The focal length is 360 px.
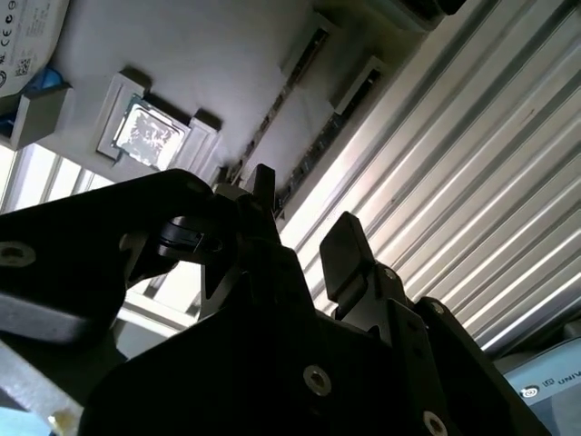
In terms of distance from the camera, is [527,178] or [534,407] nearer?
[527,178]

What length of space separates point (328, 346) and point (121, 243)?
0.05 m

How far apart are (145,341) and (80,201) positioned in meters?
0.29

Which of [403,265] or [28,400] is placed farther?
[403,265]

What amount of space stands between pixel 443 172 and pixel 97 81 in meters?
0.23

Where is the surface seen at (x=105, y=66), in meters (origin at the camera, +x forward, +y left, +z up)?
(0.206, 0.107, 0.087)

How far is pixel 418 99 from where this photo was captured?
22.7cm

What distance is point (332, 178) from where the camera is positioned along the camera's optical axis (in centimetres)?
25.3

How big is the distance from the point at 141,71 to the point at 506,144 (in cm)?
24.0

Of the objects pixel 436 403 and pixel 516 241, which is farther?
pixel 516 241

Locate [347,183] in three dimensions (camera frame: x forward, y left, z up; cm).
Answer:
(25.5, -4.1, 2.4)

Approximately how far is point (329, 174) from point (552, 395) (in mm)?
293

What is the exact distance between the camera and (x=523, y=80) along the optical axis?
8.77 inches

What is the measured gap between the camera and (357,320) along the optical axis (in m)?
0.11

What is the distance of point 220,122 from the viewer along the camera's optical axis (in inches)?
8.81

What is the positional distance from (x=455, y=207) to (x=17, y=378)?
27.0cm

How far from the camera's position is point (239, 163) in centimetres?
23.7

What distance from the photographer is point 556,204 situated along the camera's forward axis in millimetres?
268

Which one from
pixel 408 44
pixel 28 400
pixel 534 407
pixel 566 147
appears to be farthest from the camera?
pixel 534 407

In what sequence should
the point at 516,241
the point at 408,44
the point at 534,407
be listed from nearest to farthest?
the point at 408,44, the point at 516,241, the point at 534,407

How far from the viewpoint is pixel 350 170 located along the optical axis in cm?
25.1

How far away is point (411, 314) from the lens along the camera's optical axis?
9.7cm

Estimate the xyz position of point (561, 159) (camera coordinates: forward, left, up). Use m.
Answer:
(0.250, -0.191, 0.041)
